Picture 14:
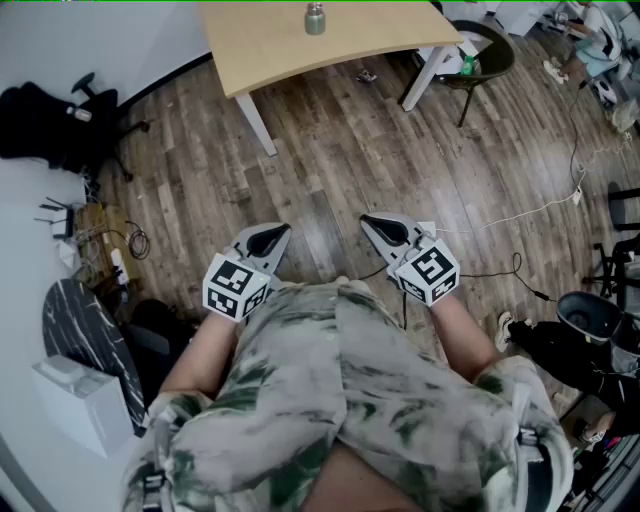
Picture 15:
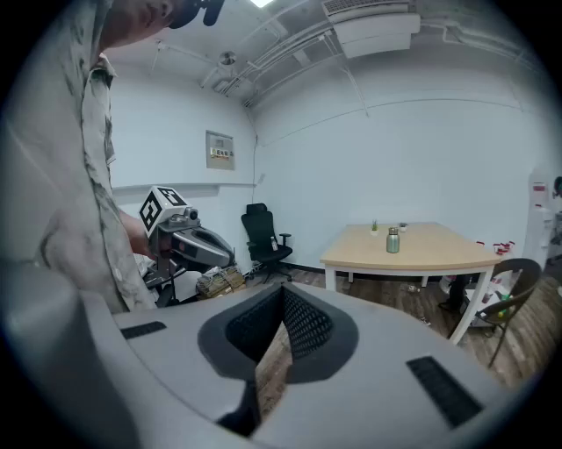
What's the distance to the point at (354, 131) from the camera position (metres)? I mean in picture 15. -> 1.28 m
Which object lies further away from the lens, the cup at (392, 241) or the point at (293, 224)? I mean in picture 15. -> The point at (293, 224)
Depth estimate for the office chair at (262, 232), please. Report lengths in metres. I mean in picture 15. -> 2.06 m
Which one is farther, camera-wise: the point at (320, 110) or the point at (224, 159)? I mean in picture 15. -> The point at (224, 159)
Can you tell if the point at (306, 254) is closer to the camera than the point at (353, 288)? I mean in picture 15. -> No
